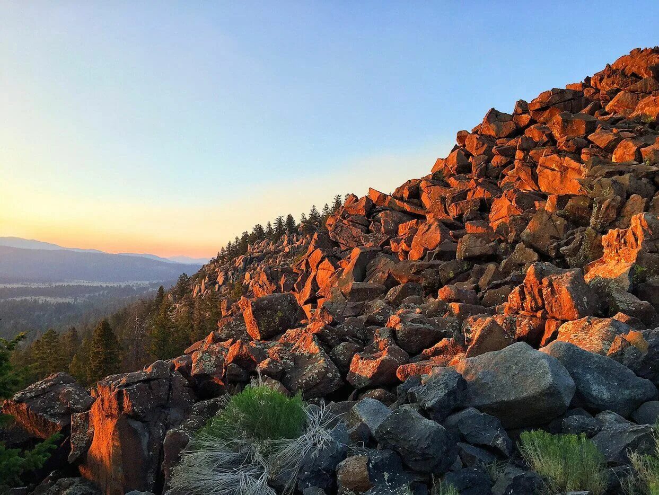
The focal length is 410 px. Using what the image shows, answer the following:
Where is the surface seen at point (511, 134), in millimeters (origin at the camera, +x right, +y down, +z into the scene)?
(22100, -13716, 49688)

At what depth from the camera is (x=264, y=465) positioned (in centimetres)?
806

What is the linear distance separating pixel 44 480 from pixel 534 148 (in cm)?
4375

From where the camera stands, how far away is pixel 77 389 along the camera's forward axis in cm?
1412

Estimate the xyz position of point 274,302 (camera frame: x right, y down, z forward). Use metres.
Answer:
(-2.58, 2.59, 19.20)

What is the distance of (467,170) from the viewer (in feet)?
154

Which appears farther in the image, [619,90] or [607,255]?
[619,90]

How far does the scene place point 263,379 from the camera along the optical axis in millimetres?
12977

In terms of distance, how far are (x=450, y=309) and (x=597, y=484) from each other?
40.1ft

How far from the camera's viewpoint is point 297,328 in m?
16.1

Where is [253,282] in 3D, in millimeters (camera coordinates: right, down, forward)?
(-12515, 5820, 67688)

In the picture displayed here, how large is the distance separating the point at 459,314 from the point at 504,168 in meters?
29.8

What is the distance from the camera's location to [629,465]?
6.52m

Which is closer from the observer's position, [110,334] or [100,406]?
[100,406]

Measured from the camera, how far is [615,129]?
117ft

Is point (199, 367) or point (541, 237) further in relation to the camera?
point (541, 237)

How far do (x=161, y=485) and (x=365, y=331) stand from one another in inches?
341

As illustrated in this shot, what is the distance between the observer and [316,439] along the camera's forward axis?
26.5 ft

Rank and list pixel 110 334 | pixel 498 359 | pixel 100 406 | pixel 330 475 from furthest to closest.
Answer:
1. pixel 110 334
2. pixel 100 406
3. pixel 498 359
4. pixel 330 475

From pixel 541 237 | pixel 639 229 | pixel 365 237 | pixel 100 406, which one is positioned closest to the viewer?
pixel 100 406

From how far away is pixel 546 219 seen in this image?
24875 millimetres

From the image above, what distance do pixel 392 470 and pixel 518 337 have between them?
8260 millimetres

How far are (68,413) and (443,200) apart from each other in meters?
35.9
